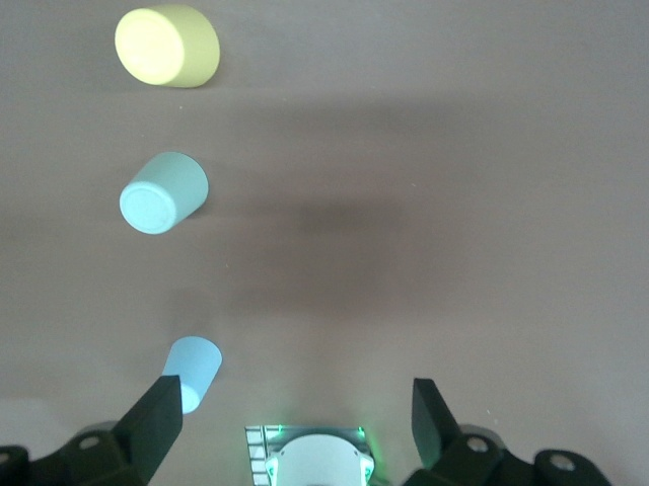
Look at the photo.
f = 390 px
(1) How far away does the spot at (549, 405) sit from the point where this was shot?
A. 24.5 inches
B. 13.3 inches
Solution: A. 24.5 inches
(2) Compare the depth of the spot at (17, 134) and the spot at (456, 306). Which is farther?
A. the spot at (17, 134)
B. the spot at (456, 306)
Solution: B. the spot at (456, 306)
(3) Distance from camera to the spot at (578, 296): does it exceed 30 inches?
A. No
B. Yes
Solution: A. No
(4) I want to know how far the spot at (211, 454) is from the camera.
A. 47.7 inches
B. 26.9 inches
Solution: B. 26.9 inches
